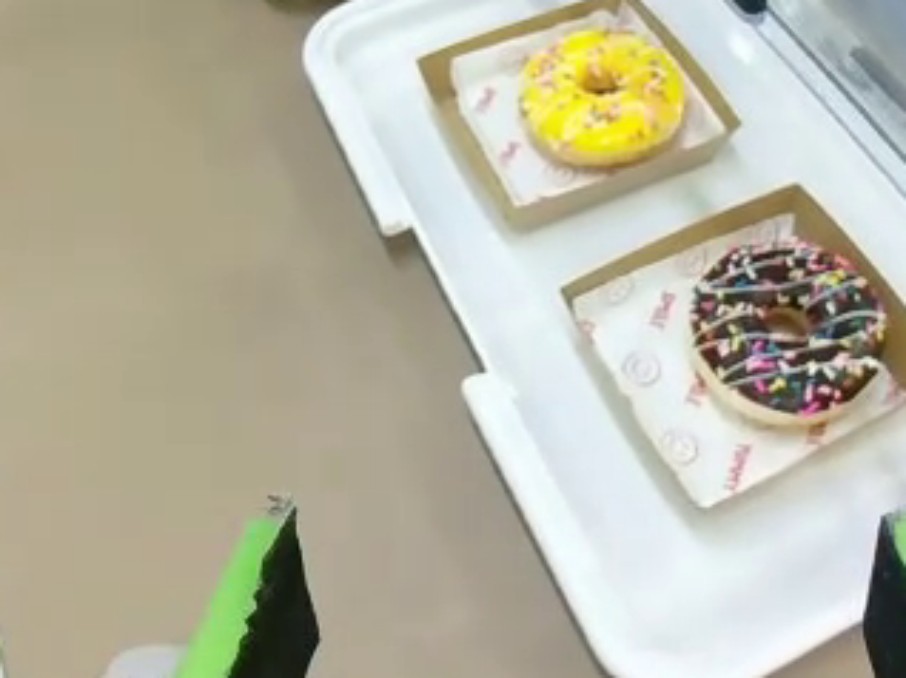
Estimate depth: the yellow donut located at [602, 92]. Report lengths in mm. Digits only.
566
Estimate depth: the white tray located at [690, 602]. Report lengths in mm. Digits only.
421
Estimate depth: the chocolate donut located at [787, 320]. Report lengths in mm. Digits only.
462
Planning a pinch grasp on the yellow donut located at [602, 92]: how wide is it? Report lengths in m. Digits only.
0.088
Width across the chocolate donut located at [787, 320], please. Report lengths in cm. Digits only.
8.9
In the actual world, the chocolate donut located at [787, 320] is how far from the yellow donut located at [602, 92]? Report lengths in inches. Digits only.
6.9
